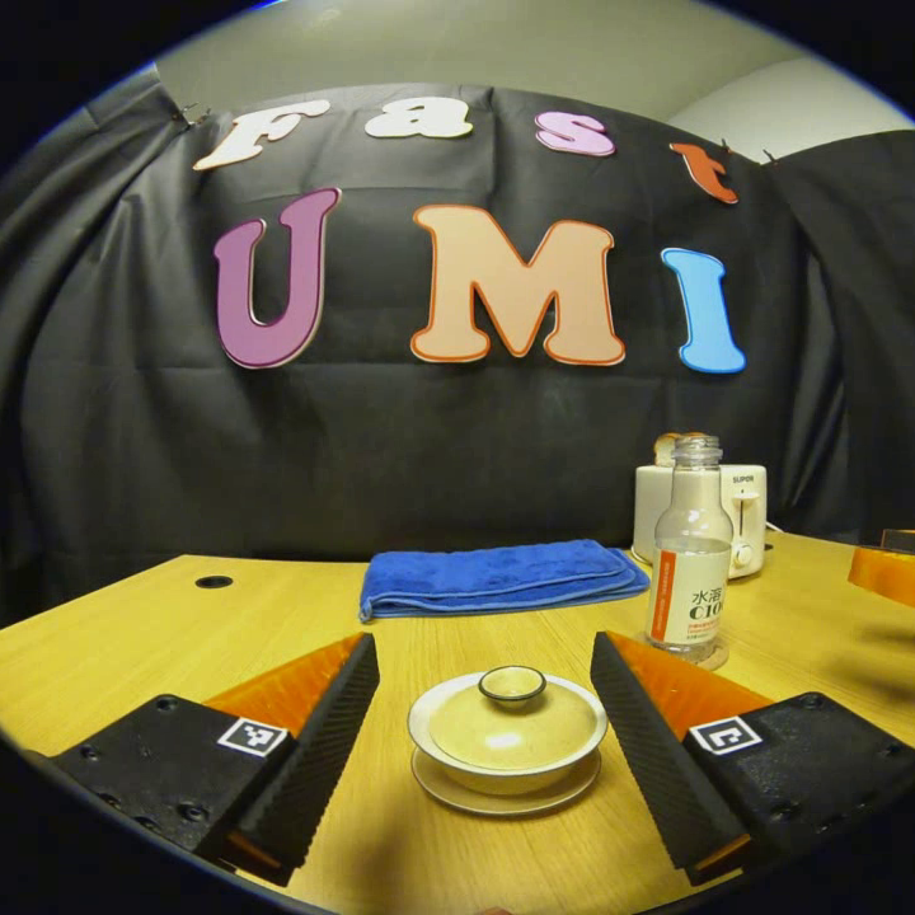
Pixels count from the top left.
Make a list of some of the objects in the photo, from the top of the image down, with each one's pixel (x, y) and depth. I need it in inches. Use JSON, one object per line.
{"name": "colorful letter", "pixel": [472, 253], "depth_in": 21.4}
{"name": "colorful letter", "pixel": [250, 343], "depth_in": 20.4}
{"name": "colorful letter", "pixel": [709, 347], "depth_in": 24.2}
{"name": "white toaster", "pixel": [744, 489], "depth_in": 15.4}
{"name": "clear bottle", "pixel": [694, 533], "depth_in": 9.4}
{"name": "blue towel", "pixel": [540, 576], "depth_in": 18.0}
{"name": "white lidded bowl", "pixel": [514, 730], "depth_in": 4.6}

